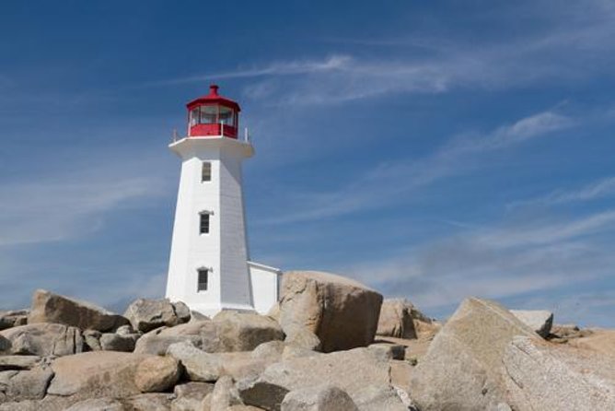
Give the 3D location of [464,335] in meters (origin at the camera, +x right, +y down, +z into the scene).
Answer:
(2.16, 1.80, 10.59)

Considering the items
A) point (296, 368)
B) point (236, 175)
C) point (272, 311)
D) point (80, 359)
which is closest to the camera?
point (296, 368)

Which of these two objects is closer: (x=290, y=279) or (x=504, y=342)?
(x=504, y=342)

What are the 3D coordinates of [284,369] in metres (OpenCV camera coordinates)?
(-0.32, 2.29, 10.76)

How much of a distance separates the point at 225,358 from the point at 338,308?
2.64 meters

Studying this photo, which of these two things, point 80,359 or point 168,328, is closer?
point 80,359

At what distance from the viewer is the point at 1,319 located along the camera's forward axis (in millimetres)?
18234

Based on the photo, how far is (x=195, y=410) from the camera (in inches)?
455

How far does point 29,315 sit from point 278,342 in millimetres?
7517

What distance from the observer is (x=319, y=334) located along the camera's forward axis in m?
14.8

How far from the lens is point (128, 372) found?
42.7ft

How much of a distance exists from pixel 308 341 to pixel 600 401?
20.5 feet

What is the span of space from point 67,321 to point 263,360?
6.97m

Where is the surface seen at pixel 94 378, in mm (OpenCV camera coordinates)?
(-3577, 2897, 12898)

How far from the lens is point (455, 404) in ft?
33.5

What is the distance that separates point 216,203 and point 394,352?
20.2 metres

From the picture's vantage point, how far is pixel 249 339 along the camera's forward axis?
14.7m

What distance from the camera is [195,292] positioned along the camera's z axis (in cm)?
3216

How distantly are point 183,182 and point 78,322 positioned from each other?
16888mm

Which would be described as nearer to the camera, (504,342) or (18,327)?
(504,342)

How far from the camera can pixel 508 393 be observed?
980cm

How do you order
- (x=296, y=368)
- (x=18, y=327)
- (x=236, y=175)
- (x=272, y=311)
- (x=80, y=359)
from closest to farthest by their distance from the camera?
1. (x=296, y=368)
2. (x=80, y=359)
3. (x=18, y=327)
4. (x=272, y=311)
5. (x=236, y=175)

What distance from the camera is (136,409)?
39.3 ft
